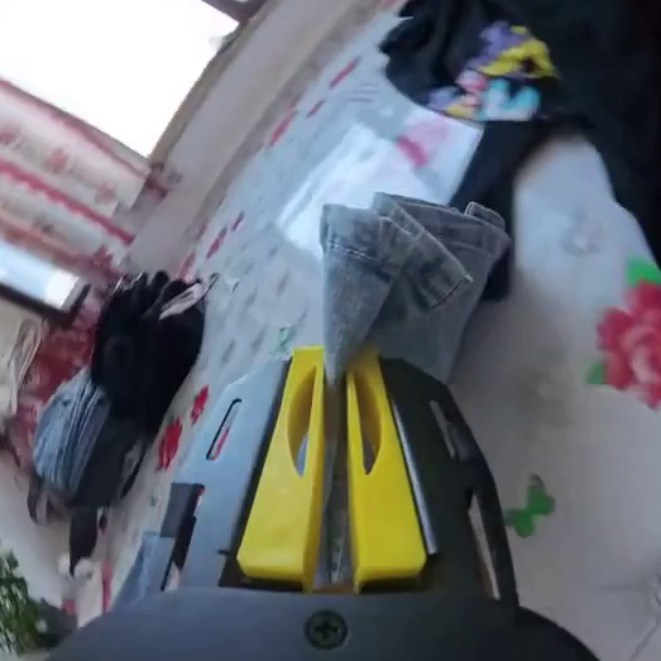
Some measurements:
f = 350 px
pixel 556,506 range from camera = 17.2 centimeters
closer one (pixel 171,188, pixel 573,158) = pixel 573,158
pixel 190,312 or pixel 167,111 in front = pixel 190,312
pixel 15,429 distance from lens = 113.8 centimeters
camera-to-pixel 191,82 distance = 145.4 centimeters
straight-line distance pixel 191,82 to pixel 15,429 = 183.8 centimeters
Euclidean pixel 167,111–pixel 556,506 = 200.4 centimeters
